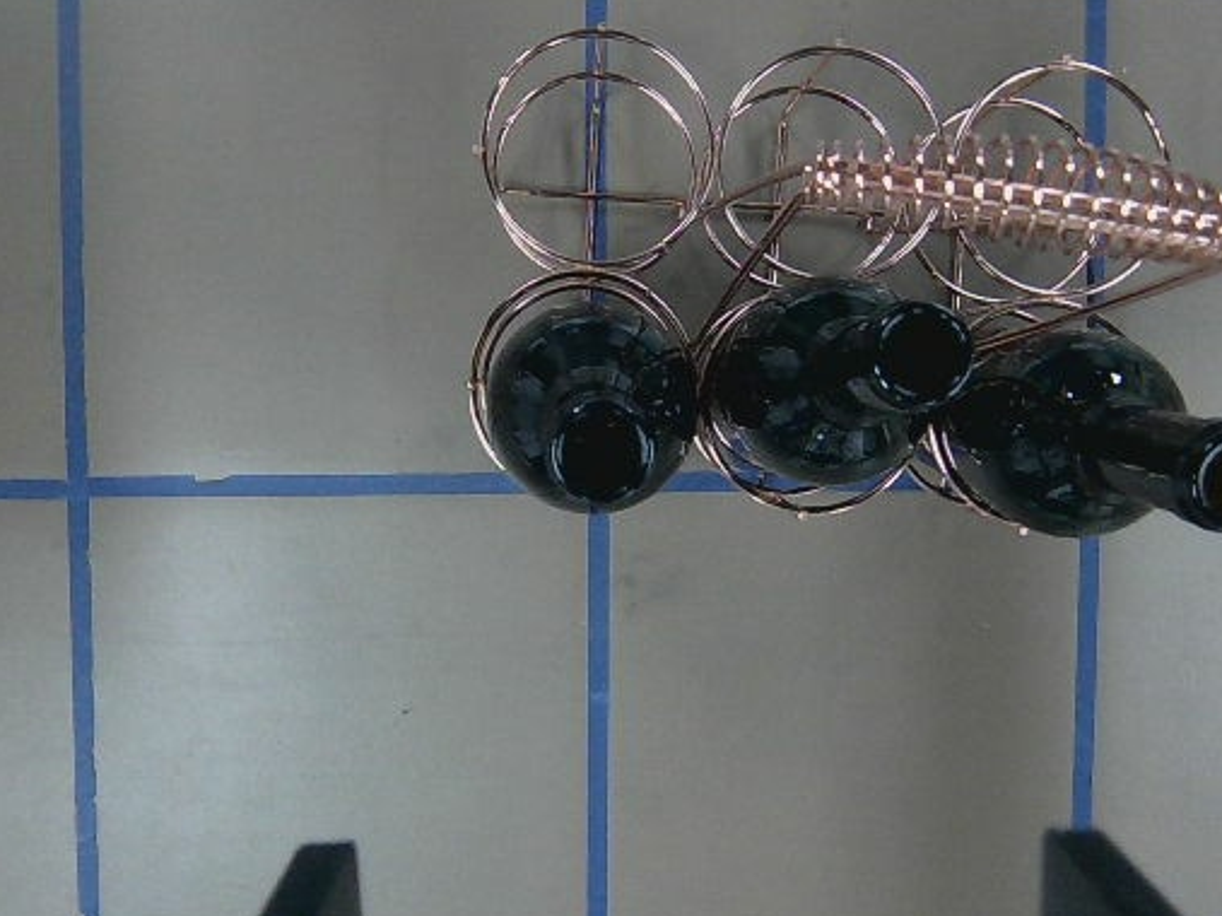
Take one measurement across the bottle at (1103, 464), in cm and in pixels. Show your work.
Physical span ≈ 6.1 cm
Edge pixels: (1058, 533), (1165, 372)
Span in pixels = sqrt((1165 - 1058)^2 + (533 - 372)^2) = 193 px
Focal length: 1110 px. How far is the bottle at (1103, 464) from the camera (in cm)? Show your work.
Depth = focal length * physical span / span in pixels = 1110 * 6.1 / 193 = 35.1 cm
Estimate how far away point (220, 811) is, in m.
0.53
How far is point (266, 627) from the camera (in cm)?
52.4
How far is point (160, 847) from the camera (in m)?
0.53
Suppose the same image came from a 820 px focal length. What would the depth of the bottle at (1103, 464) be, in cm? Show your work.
Depth = focal length * physical span / span in pixels = 820 * 6.1 / 193 = 25.9 cm
